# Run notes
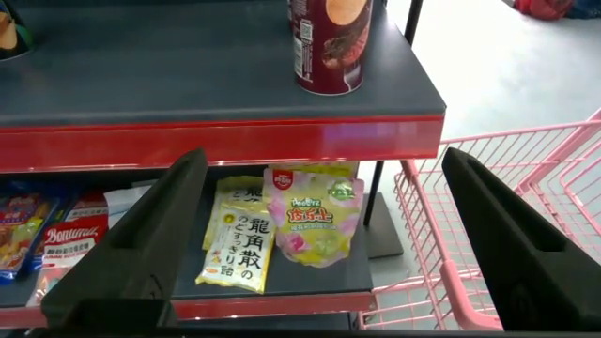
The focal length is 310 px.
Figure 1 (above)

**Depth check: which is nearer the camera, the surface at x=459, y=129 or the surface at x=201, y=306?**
The surface at x=201, y=306

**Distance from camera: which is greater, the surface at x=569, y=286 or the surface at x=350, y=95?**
The surface at x=350, y=95

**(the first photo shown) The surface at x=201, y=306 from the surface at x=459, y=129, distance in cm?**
About 169.0 cm

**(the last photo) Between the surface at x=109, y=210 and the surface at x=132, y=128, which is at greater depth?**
The surface at x=109, y=210

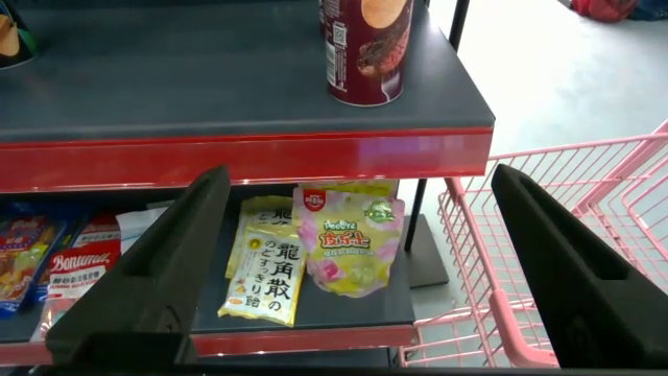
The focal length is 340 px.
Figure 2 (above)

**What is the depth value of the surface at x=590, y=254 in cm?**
About 8.3 cm

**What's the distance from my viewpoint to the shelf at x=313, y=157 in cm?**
About 27.3 cm

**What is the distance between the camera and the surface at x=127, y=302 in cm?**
About 6.8 cm

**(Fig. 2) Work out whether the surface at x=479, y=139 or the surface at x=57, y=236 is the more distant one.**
The surface at x=57, y=236

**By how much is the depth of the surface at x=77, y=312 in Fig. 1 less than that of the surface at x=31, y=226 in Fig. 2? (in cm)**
61.5 cm

